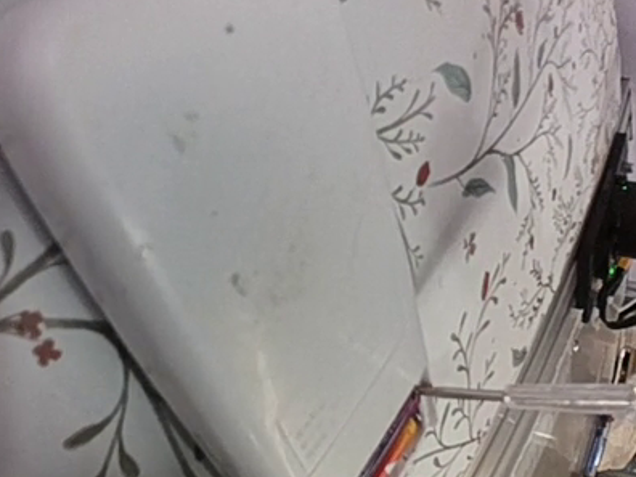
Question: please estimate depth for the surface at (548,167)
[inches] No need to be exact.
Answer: I'd say 10 inches.

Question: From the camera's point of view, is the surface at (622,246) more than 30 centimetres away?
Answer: yes

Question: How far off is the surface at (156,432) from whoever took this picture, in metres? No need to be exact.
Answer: I'd say 0.08 metres.

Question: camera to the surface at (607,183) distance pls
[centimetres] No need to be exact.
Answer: About 39 centimetres from the camera.

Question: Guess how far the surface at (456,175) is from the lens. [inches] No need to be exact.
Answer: 6 inches or so.

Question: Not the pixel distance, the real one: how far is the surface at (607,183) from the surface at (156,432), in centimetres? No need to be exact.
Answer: Somewhere around 41 centimetres.

